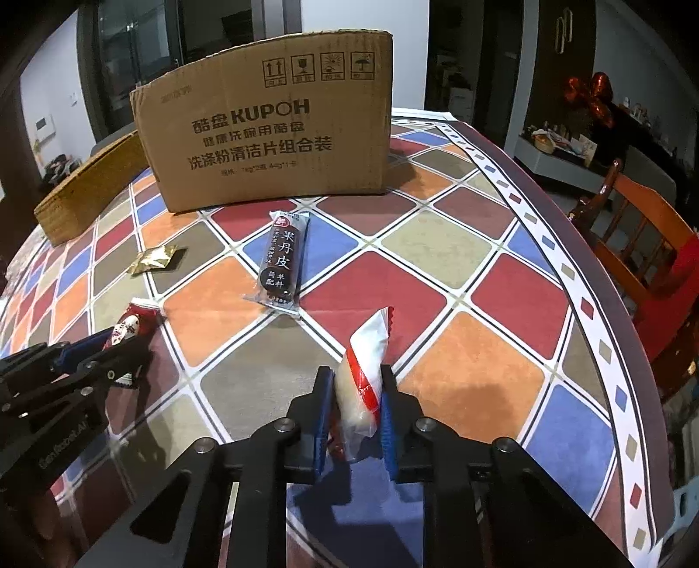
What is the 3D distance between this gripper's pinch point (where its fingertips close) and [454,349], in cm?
5.5

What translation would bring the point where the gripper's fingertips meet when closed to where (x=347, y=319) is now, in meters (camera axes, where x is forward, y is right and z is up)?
(0.022, -0.004, 0.026)

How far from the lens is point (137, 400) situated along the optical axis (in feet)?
0.379

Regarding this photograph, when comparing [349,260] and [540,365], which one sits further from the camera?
[349,260]

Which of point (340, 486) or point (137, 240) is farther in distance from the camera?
point (137, 240)

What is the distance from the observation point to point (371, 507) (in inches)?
3.56

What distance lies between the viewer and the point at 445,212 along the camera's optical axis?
0.219m

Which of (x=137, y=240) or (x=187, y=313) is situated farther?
(x=137, y=240)

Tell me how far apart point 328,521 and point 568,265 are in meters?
0.249

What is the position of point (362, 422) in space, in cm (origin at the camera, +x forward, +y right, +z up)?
(9.5, 0.3, -4.6)

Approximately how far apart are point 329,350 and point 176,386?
0.302ft

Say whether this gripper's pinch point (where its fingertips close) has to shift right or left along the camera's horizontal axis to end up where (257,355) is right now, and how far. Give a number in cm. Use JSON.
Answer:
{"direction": "left", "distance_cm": 5.3}

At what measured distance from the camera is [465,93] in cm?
232.4

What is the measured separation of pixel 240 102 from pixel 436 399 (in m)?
0.241

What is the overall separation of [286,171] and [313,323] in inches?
5.63

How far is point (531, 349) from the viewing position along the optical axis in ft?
0.440

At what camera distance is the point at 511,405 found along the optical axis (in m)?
0.115

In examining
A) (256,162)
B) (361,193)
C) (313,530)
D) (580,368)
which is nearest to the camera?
(313,530)

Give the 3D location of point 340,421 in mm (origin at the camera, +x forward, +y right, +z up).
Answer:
(101, -5, -48)

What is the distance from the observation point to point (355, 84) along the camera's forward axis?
0.489 ft

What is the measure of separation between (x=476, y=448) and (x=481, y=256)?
15.0 centimetres

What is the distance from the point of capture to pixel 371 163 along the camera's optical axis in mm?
206

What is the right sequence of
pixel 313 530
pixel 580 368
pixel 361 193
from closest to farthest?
pixel 313 530, pixel 580 368, pixel 361 193

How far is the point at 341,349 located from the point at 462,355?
0.213 feet

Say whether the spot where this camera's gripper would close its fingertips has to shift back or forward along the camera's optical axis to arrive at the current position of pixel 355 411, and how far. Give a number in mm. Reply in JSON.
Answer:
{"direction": "back", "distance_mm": 33}

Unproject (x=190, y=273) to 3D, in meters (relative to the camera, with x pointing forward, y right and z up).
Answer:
(0.179, -0.125, 0.021)

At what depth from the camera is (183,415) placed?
0.374 ft
